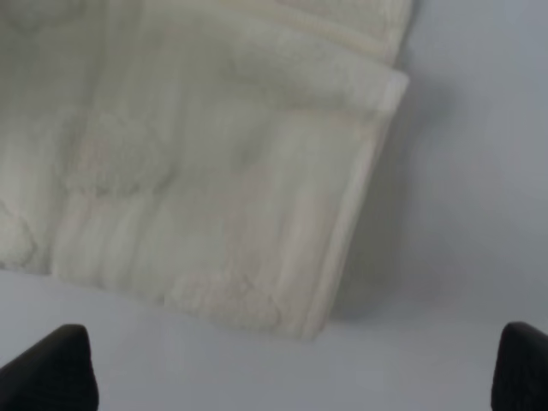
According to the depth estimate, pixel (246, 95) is 0.195 m from the camera.
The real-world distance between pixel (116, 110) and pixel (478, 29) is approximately 0.138 m.
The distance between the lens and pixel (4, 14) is 0.186 m.
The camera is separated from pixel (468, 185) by 0.211 m.
